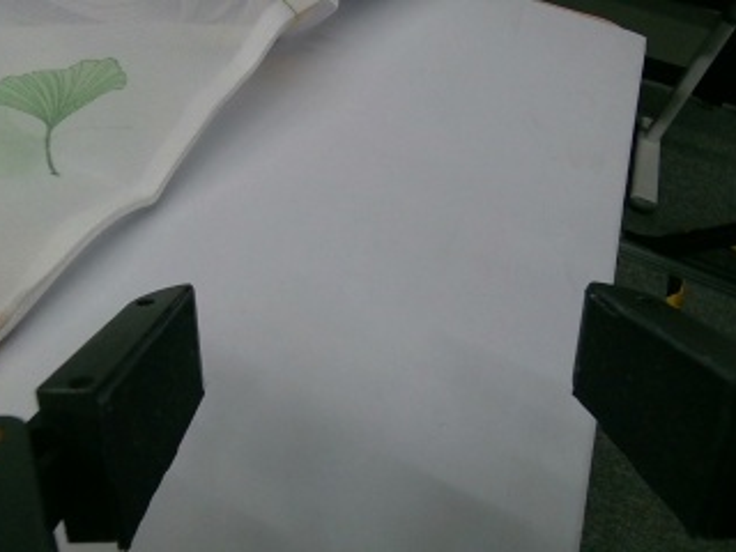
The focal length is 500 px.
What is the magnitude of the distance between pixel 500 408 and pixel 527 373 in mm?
17

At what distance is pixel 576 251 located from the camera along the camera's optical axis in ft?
0.64

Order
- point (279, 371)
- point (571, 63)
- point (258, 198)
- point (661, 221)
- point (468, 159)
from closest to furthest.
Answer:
point (279, 371) → point (258, 198) → point (468, 159) → point (571, 63) → point (661, 221)

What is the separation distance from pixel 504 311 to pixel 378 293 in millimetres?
43

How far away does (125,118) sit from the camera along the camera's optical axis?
18.4cm

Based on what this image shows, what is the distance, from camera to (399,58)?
0.913 ft

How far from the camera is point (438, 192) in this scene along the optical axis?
0.20 m

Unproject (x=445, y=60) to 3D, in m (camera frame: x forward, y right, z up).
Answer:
(0.286, 0.044, 0.122)

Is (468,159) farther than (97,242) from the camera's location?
Yes

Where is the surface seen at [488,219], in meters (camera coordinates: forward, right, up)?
(0.199, 0.047, 0.022)

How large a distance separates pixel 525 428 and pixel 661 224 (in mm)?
1320

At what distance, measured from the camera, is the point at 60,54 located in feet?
0.66

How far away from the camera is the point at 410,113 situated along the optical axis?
24.2cm

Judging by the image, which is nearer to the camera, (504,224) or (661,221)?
(504,224)

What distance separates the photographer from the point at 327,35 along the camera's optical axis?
282mm

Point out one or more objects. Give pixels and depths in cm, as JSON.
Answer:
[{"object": "bag", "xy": [31, 173], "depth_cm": 16.3}]

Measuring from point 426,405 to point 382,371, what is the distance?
16 millimetres

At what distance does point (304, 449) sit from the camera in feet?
0.41
